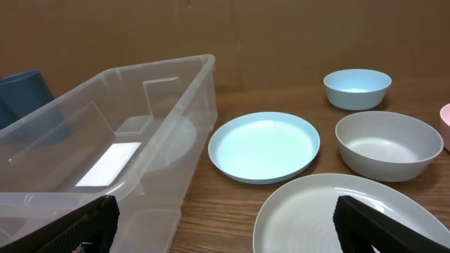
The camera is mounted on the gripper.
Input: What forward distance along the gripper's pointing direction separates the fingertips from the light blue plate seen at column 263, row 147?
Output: Estimated 10.9 inches.
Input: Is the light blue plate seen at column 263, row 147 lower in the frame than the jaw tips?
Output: No.
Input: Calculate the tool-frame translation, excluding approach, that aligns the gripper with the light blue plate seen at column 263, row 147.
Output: Move 2.7 inches to the right and 5.2 inches down.
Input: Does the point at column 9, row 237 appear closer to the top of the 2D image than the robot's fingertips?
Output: No.
